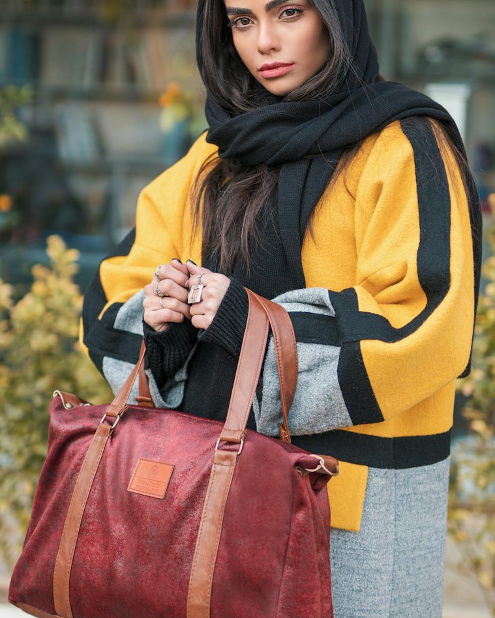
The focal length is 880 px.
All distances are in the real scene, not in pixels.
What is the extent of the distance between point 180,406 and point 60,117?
9.98ft

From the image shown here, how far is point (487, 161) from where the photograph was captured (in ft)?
12.2

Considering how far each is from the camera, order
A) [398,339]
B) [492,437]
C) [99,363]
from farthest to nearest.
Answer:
1. [492,437]
2. [99,363]
3. [398,339]

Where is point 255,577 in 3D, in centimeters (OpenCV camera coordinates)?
(1, 36, 120)

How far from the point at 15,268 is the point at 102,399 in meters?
1.41

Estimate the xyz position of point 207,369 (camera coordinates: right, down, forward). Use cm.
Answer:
(-7, 10, 146)

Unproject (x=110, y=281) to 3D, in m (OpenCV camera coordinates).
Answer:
(-0.26, -0.05, 1.64)

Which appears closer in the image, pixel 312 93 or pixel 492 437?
pixel 312 93

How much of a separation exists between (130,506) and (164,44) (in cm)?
319

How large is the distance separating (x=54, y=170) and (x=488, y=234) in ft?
6.98

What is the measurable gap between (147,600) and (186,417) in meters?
0.26

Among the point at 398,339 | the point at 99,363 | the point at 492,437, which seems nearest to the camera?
the point at 398,339

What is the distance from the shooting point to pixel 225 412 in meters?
1.44

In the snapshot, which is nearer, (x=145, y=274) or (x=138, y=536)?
(x=138, y=536)

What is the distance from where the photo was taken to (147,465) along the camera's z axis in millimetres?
1293

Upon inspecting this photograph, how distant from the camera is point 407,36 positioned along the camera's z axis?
3.84 meters

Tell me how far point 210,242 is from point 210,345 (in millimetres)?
193

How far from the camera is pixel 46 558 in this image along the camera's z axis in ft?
4.47

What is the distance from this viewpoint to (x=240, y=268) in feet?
4.83

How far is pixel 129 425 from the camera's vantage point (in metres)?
1.36

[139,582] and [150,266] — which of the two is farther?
[150,266]

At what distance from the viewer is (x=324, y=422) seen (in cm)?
129

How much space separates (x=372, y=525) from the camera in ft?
4.49
